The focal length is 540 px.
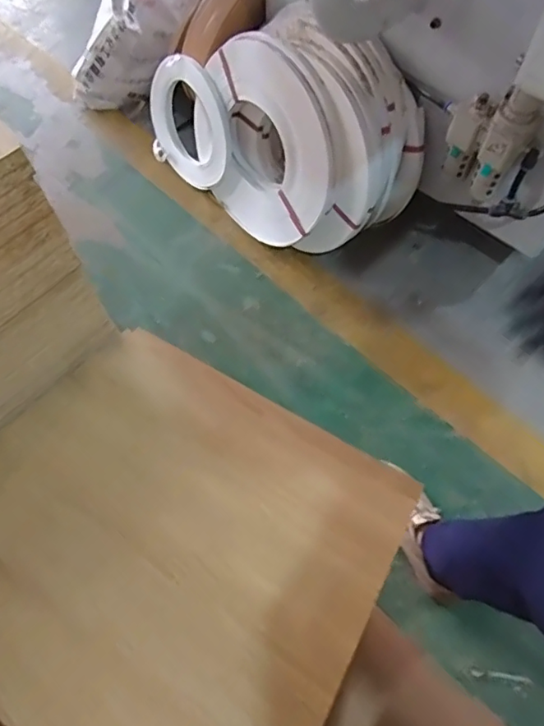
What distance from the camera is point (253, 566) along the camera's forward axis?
530mm

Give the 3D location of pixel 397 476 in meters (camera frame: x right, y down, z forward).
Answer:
(0.130, 0.115, 0.580)

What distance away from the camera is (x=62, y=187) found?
1248 mm

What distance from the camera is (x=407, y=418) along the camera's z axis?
3.207 ft

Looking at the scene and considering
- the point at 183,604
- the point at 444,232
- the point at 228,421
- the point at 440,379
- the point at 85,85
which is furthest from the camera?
the point at 85,85

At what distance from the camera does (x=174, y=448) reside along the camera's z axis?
1.913 feet

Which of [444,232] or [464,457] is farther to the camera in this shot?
[444,232]

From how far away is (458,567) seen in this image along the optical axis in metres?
0.652

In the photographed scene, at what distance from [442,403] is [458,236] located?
0.387 meters

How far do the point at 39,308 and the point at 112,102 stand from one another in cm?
101.9

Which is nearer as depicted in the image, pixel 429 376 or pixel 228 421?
pixel 228 421

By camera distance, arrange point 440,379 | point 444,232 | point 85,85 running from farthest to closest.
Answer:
1. point 85,85
2. point 444,232
3. point 440,379

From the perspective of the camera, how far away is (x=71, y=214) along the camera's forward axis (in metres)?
1.207

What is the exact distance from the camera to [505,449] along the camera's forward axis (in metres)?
0.984

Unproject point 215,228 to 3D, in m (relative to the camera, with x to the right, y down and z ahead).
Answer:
(-0.126, -0.304, 1.170)

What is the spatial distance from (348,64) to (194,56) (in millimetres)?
377

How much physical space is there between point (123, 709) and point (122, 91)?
1.300 metres

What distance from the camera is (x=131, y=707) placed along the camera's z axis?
0.487 m

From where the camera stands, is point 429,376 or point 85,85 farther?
point 85,85

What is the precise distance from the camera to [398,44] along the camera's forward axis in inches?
33.87

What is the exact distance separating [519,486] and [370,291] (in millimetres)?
473

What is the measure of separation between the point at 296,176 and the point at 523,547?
72.0 centimetres

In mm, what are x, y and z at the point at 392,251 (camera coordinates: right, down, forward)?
(268, -251, 1181)
